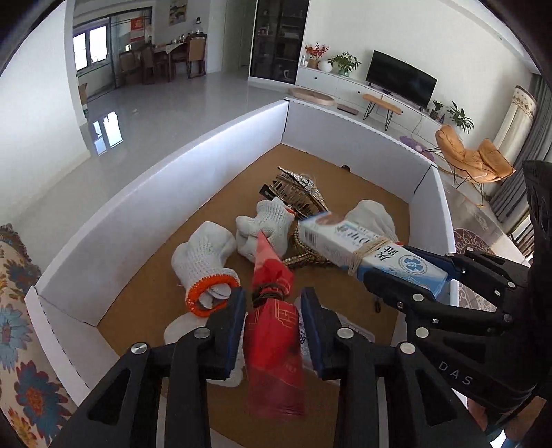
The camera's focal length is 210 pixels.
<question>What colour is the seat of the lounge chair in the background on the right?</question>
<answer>The seat of the lounge chair is tan.</answer>
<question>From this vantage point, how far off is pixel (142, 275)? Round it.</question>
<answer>21 cm.</answer>
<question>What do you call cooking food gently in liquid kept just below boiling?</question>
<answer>Simmering</answer>
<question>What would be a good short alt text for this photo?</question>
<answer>Black grippers reach over an open box of small household items in a bright living room.</answer>
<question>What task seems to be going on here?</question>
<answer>Small items seem to be getting picked out of, or put into, an open box.</answer>
